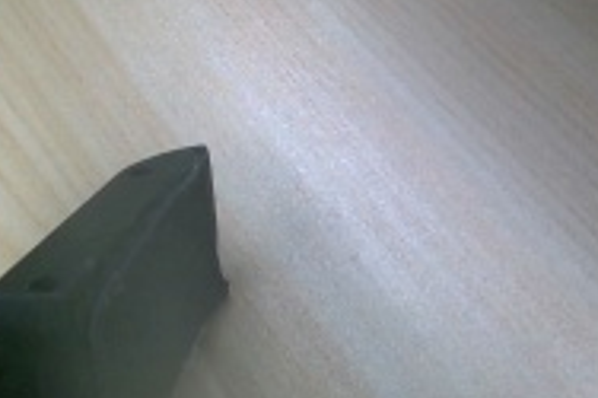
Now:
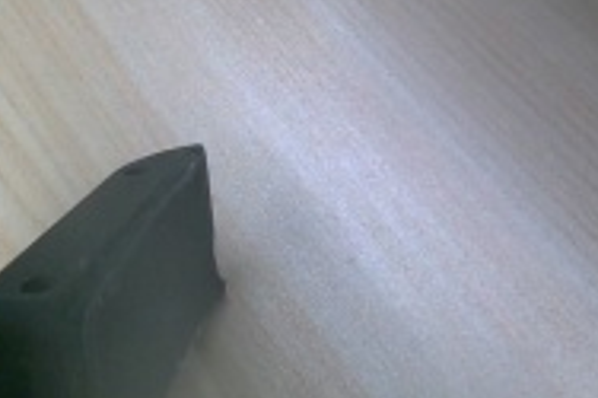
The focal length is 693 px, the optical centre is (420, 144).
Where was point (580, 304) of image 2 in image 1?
[581, 297]
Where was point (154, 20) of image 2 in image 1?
[153, 22]
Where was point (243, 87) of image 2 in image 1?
[243, 87]
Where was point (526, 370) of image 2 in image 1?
[529, 364]
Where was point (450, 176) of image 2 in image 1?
[450, 173]
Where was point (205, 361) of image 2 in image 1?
[209, 359]
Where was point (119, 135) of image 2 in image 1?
[120, 136]
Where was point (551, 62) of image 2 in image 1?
[549, 58]
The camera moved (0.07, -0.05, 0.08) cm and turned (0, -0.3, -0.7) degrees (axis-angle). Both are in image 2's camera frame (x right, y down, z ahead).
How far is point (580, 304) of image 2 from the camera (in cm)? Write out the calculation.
Match in image 1: (581, 297)
Lens distortion: small
Without the rotation = (581, 297) rotated by (0, 0.3, 0.7) degrees = (583, 299)
Disparity in y = 299 − 304 = -5 px, too small to triangulate
Depth ≈ 10.1 cm
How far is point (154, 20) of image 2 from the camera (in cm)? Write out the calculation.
Match in image 1: (153, 22)
Lens distortion: small
Without the rotation = (153, 22) rotated by (0, 0.3, 0.7) degrees = (159, 19)
Disparity in x = 159 − 154 = 5 px, too small to triangulate
Depth ≈ 12.8 cm
